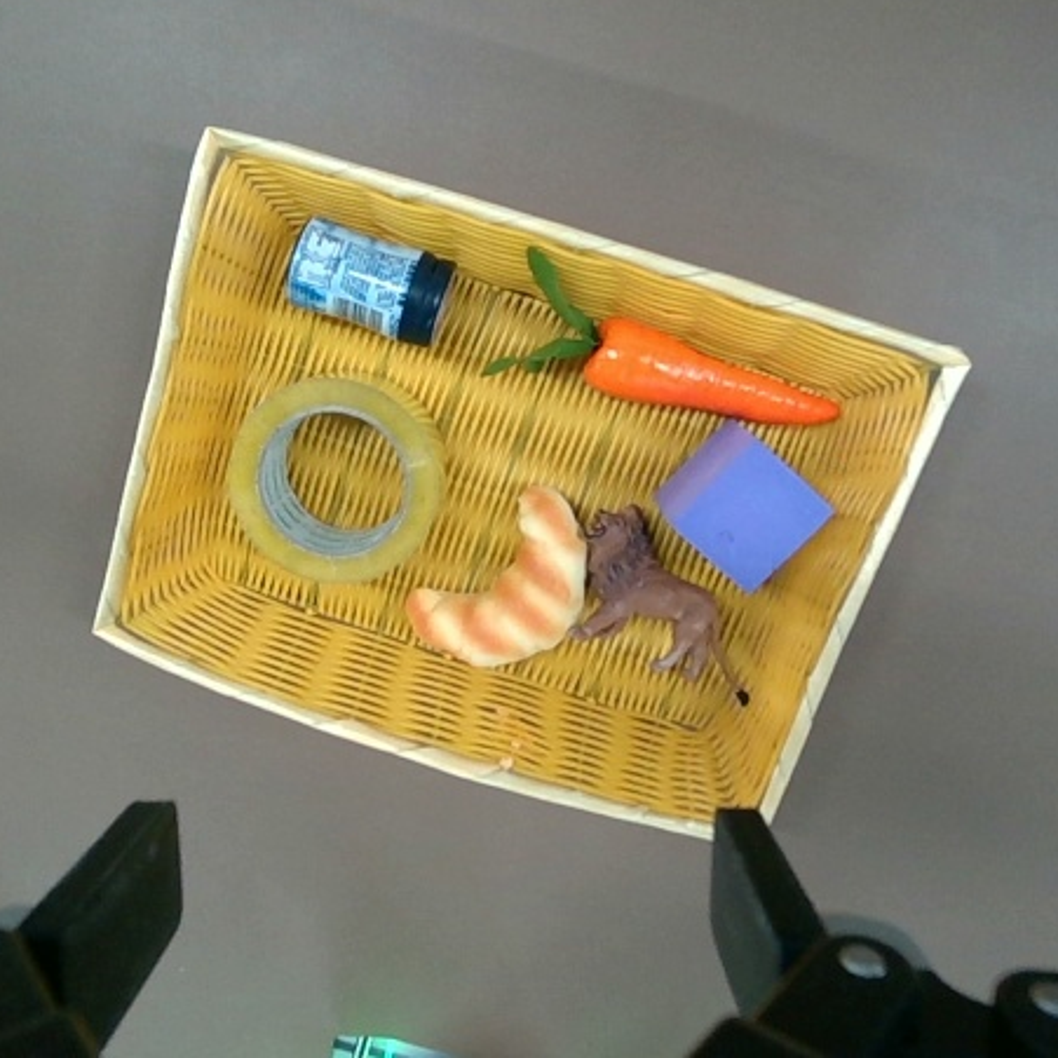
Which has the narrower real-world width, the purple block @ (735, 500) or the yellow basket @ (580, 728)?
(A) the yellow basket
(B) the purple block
B
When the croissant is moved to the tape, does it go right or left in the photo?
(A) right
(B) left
B
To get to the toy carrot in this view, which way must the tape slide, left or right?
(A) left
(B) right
B
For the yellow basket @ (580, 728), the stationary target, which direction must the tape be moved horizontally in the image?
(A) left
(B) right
B
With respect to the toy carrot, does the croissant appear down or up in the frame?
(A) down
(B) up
A
